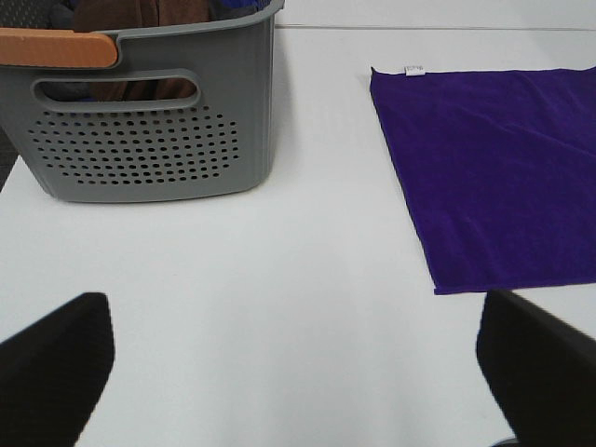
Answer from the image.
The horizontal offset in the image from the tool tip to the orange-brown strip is 6 inches left.
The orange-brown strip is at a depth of 12 inches.
